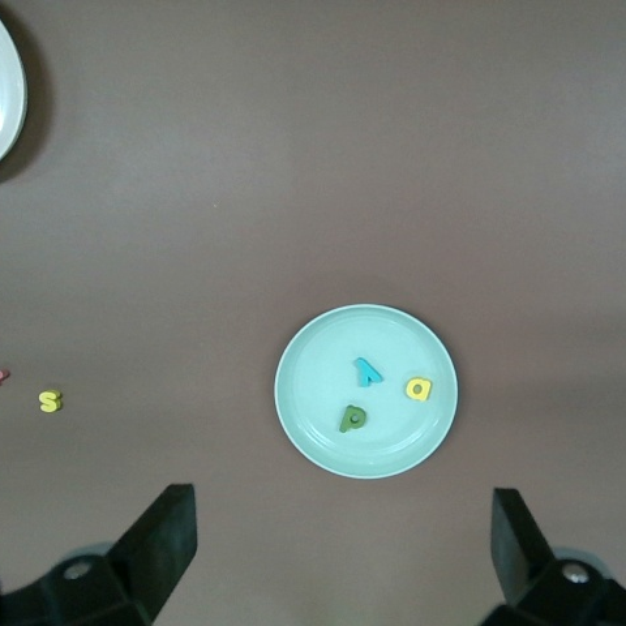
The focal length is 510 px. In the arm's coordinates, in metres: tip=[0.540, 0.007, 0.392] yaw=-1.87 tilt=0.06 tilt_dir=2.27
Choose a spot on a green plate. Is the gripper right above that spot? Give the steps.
Green plate: pixel (309, 415)
Going straight down, the gripper lands at: (378, 313)
Gap right in the image ≈ -0.080 m
Gap up in the image ≈ -0.119 m
Image right, in the arm's axes = (cos(yaw), sin(yaw)) = (cos(-1.87), sin(-1.87)) = (-0.295, -0.956)
Image up, in the arm's axes = (-sin(yaw), cos(yaw)) = (0.956, -0.295)
Move = gap right × image right + gap up × image up = -0.080 × (-0.295, -0.956) + (-0.119) × (0.956, -0.295) = (-0.090, 0.112) m
New position = tip + move = (0.540, 0.007) + (-0.090, 0.112) = (0.450, 0.119) m
Length of the move = √((-0.090)² + 0.112²) = 0.144 m
Lined up (within 0.02 m)? 0.144 ≥ 0.02, so no
